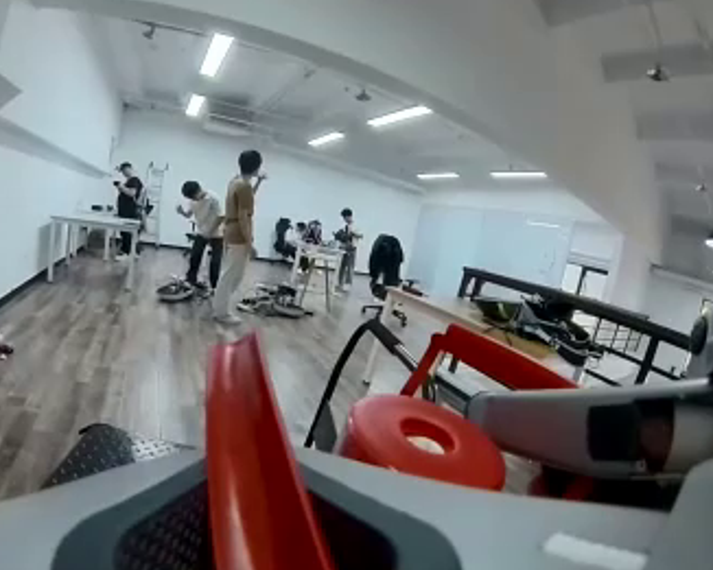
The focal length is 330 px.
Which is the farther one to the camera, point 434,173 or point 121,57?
point 434,173

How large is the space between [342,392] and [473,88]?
2.417 meters

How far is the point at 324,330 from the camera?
348.8 centimetres

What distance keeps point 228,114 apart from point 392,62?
15.715 feet

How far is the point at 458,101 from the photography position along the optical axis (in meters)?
2.320

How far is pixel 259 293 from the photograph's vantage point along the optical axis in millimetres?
4225

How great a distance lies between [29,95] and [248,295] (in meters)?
3.192

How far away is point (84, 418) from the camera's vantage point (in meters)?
1.082

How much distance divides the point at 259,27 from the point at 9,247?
2531 millimetres

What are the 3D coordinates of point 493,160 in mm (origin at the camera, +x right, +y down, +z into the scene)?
(2983, -2558, 6963)

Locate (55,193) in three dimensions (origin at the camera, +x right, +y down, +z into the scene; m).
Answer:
(-3.207, -1.062, 2.512)

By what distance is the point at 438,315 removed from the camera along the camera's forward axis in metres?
1.977

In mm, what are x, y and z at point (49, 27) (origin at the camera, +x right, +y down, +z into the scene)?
(-2155, -2092, 1367)

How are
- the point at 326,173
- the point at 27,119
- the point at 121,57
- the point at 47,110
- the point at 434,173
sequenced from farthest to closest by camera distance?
the point at 434,173 > the point at 326,173 > the point at 121,57 > the point at 47,110 > the point at 27,119

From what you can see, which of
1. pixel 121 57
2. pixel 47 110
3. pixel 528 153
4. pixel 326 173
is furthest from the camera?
pixel 326 173

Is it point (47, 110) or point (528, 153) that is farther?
point (528, 153)

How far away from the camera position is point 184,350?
6.876 feet

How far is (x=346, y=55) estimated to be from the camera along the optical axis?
1784 mm

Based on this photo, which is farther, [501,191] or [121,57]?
[501,191]

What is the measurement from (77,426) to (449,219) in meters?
7.572

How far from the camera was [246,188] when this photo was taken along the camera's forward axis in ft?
9.221

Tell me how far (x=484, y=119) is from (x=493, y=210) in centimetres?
505.8

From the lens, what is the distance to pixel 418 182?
24.898ft
